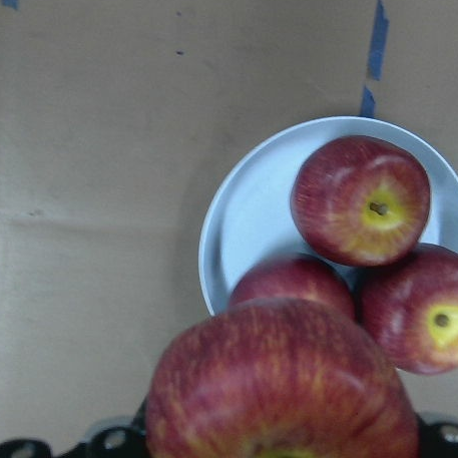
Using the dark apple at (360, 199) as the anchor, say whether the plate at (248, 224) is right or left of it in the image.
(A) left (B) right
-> (A)
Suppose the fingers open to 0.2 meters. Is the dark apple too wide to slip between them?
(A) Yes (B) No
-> (B)
